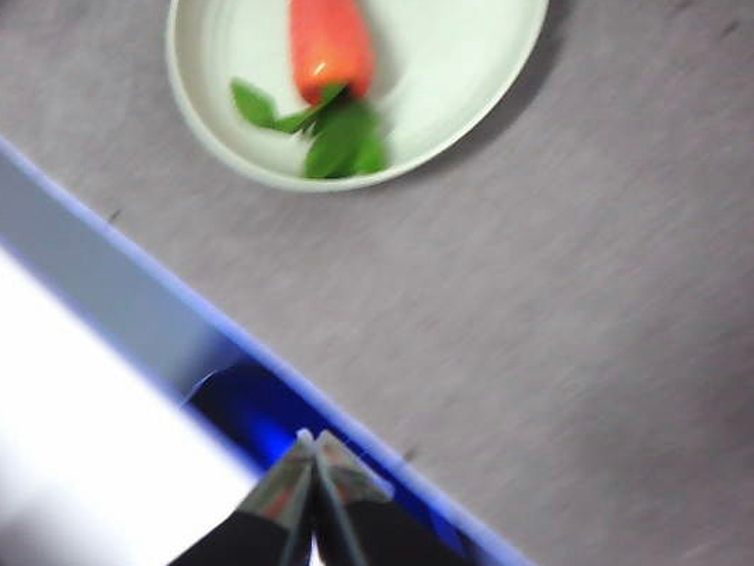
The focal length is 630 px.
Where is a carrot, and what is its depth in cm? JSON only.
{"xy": [327, 30], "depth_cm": 31.2}
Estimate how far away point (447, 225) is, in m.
0.324
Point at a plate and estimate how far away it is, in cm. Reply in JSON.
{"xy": [450, 52], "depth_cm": 33.4}
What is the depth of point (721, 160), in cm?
29.4
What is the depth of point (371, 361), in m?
0.323
